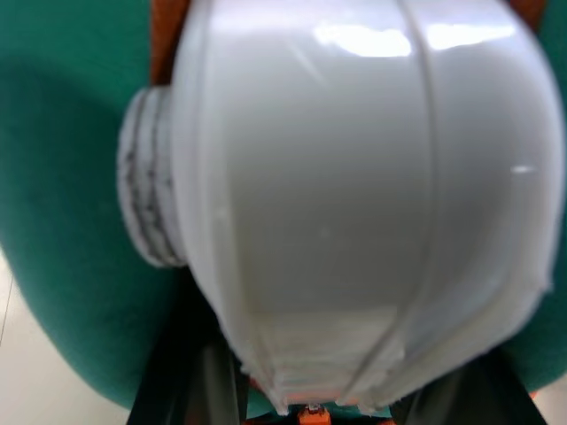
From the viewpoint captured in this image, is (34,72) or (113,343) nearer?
(34,72)

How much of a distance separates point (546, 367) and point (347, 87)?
0.07 metres

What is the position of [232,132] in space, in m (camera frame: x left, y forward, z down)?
(0.007, 0.050, -0.012)

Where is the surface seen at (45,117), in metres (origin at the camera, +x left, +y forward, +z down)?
(0.034, 0.050, -0.014)

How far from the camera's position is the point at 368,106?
0.163ft

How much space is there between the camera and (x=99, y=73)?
5.1 cm

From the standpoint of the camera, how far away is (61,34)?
0.05m

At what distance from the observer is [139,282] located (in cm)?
6.3

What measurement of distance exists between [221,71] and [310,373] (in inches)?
2.11

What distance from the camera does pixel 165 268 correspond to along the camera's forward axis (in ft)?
0.20

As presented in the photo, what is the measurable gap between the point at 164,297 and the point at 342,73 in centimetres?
5.0

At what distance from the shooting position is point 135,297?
0.210 feet

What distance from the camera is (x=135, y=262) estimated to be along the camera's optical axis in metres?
0.06

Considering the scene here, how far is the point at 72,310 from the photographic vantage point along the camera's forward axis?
0.204 ft
